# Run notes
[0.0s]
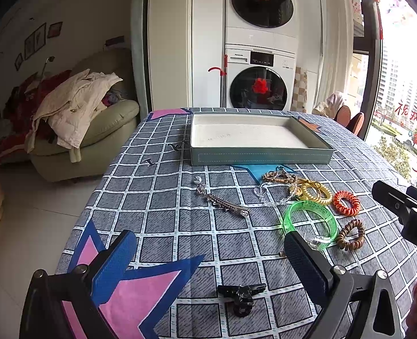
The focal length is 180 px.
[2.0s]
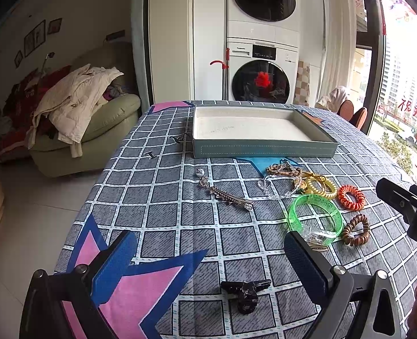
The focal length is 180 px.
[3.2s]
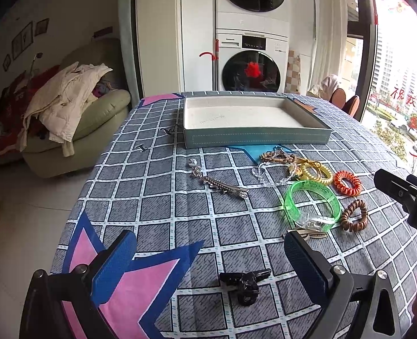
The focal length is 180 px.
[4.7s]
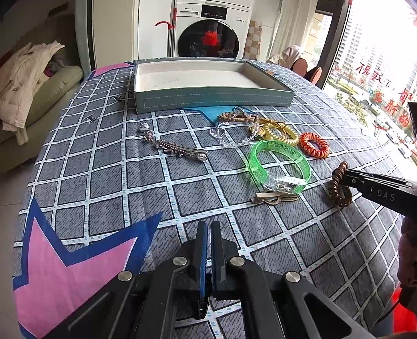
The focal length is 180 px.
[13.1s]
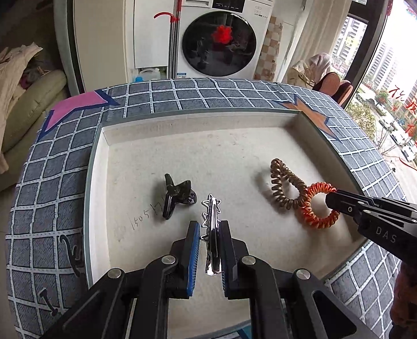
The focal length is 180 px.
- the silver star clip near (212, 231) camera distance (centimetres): 11.3
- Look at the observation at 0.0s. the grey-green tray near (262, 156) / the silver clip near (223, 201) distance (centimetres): 12.6
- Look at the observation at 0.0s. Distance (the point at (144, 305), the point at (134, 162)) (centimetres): 26.4
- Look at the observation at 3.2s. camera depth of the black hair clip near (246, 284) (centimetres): 11.3
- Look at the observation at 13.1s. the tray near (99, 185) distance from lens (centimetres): 14.7
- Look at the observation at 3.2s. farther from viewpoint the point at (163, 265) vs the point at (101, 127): point at (101, 127)
